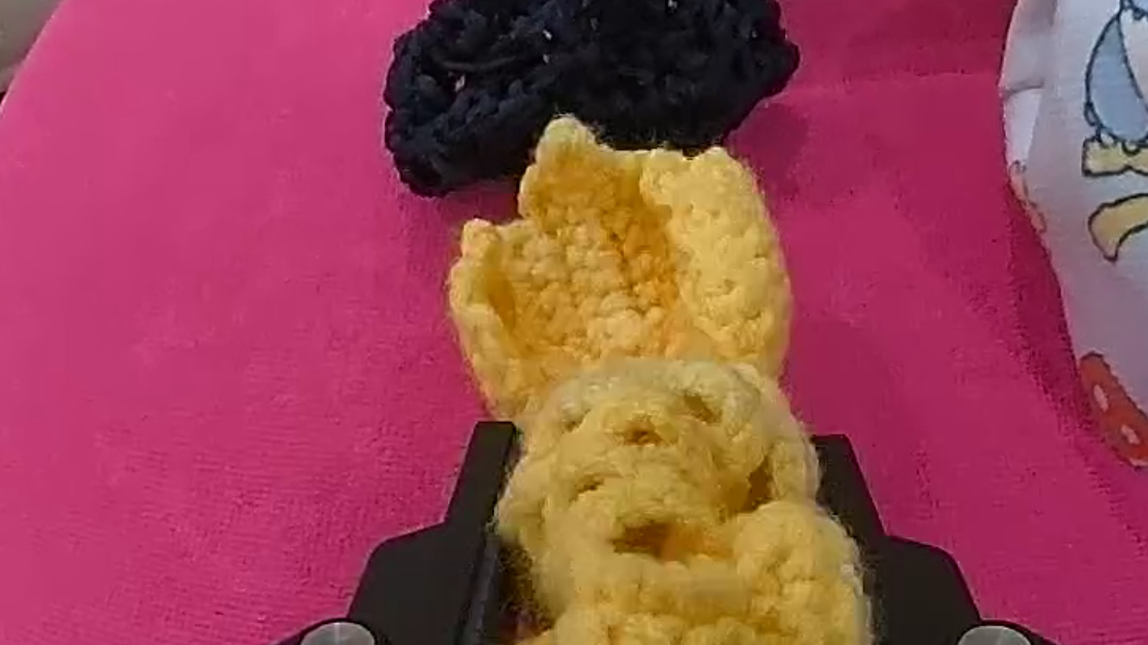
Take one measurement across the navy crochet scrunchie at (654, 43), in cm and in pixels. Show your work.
Physical size ~ 6.2 cm
Edges: (385, 88), (779, 21)
Size in pixels = sqrt((779 - 385)**2 + (88 - 21)**2) = 400 px
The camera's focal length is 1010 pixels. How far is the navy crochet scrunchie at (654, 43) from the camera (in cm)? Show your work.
Distance from the camera = focal length * physical size / size in pixels = 1010 * 6.2 / 400 = 15.7 cm
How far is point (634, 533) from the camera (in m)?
0.086
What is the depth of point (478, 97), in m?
0.149
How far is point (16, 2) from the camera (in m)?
1.101
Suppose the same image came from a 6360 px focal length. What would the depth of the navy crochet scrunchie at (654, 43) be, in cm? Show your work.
Distance from the camera = focal length * physical size / size in pixels = 6360 * 6.2 / 400 = 98.6 cm
